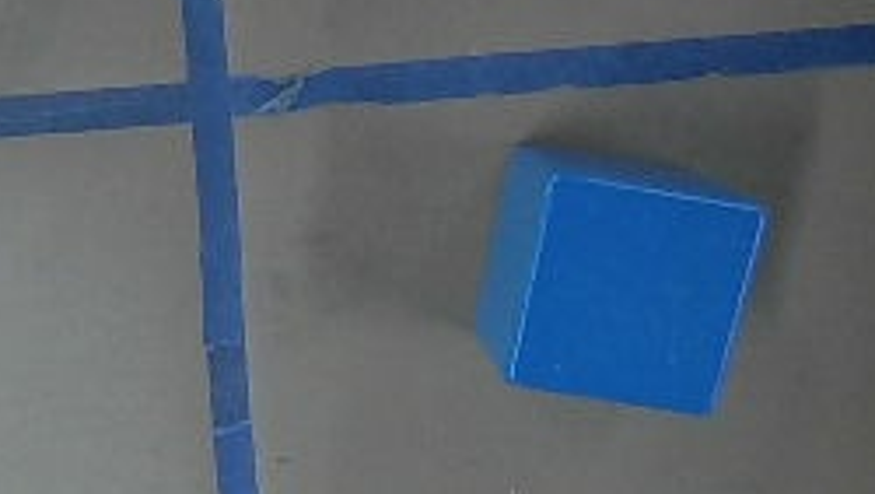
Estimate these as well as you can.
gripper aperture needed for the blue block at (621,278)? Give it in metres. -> 0.058 m.
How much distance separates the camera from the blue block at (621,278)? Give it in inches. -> 14.1 in.
